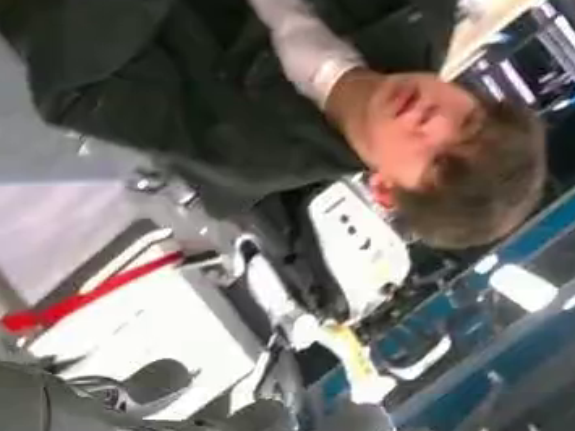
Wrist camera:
### Say which is more distant from the camera: the surface at 332,238 or the surface at 238,102. Reply in plain English.
Depth comparison of the surface at 332,238 and the surface at 238,102: the farther is the surface at 332,238.

### Where along the depth axis is the surface at 300,295, counting from the camera? Reply in plain English.
In this image, the depth of the surface at 300,295 is roughly 209 cm.

### how far away is the surface at 311,284 from the camera in this shot
Reply in plain English.
Along the camera's viewing axis, the surface at 311,284 is 208 cm out.

### how far between the surface at 332,238 and the surface at 107,33
Reply in plain English.
The direct distance between the surface at 332,238 and the surface at 107,33 works out to 125 cm.

### Which one is farther, camera-wise: the surface at 347,240 or the surface at 107,33? Reply in plain English.
Between the surface at 107,33 and the surface at 347,240, the one that lies farther from the camera is the surface at 347,240.

